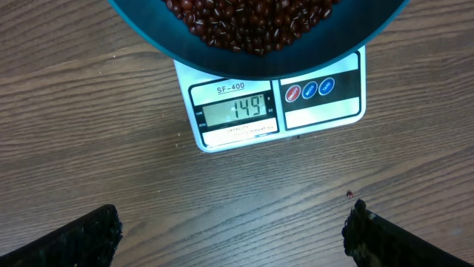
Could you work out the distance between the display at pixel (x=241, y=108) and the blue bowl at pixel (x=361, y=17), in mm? About 107 millimeters
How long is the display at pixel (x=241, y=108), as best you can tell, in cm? About 5 centimeters
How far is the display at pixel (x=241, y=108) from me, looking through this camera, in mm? About 205 millimeters
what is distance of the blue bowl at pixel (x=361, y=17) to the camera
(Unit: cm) About 13 centimeters
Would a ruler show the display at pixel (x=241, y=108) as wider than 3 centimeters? No
